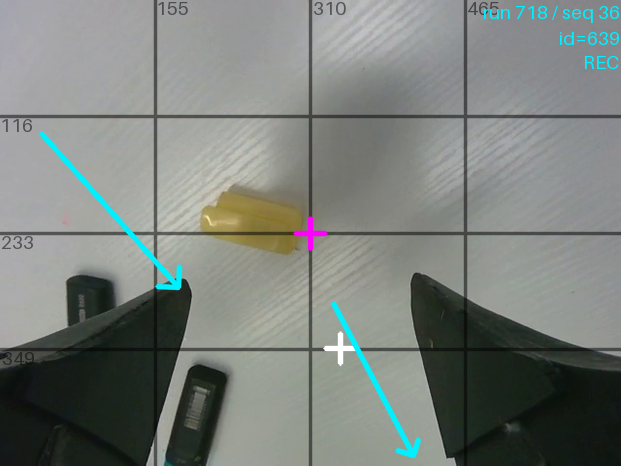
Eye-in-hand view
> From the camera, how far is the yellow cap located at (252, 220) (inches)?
6.9 in.
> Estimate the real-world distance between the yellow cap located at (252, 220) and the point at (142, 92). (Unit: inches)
3.1 in.
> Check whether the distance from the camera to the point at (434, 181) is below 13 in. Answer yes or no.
Yes.
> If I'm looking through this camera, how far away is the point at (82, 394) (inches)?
3.2 in.
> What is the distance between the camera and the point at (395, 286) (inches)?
7.8 in.
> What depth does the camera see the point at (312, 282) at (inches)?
8.0 in.
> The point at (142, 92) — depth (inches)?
6.9 in.
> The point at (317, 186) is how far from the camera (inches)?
7.2 in.
